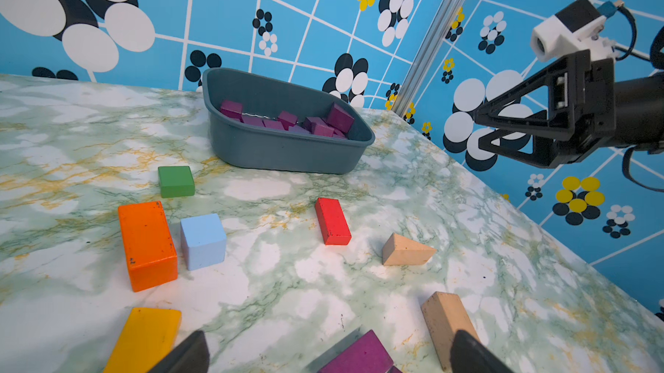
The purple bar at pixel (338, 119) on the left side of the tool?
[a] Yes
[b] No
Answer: b
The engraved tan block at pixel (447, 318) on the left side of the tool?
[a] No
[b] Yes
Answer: a
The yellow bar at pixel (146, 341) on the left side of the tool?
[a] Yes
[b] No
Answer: a
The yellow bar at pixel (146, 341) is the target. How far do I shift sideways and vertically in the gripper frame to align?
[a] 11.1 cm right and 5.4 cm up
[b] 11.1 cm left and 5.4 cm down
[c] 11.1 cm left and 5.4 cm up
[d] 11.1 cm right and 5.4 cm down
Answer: b
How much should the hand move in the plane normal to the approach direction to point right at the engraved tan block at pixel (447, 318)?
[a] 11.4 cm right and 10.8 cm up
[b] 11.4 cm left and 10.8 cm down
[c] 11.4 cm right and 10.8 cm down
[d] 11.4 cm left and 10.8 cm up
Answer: c
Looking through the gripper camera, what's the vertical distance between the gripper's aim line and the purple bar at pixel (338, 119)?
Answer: 1.1 cm up
